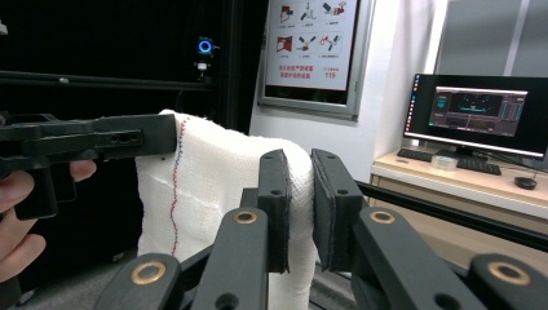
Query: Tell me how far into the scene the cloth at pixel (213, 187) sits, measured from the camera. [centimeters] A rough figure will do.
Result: About 16 centimeters
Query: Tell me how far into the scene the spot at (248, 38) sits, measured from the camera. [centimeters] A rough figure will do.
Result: About 137 centimeters
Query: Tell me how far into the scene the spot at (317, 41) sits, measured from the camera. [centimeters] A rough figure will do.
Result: About 140 centimeters
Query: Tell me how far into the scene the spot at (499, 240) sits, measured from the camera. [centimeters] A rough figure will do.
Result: About 109 centimeters
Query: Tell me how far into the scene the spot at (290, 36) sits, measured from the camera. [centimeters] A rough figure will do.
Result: About 150 centimeters
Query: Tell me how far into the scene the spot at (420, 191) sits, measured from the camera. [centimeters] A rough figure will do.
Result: About 122 centimeters
